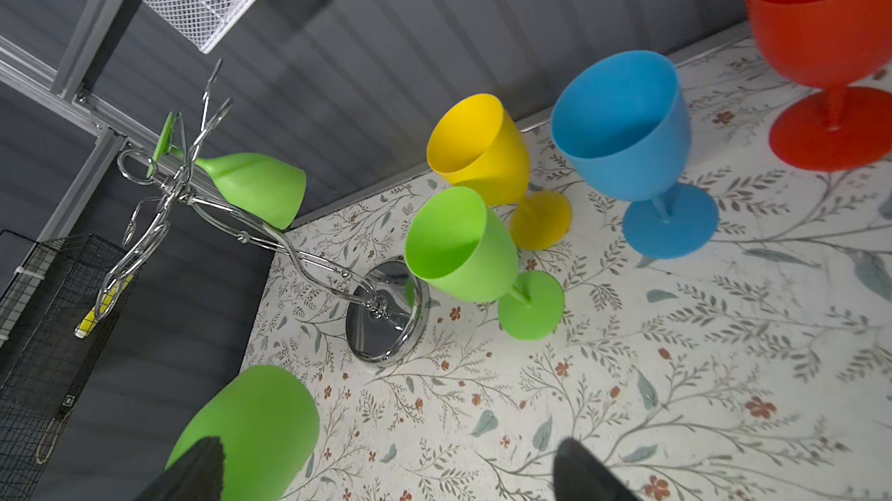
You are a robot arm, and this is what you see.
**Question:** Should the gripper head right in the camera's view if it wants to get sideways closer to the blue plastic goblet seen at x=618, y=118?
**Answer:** yes

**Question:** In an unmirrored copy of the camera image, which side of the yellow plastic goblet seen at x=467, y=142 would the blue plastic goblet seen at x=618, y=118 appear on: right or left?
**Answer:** right

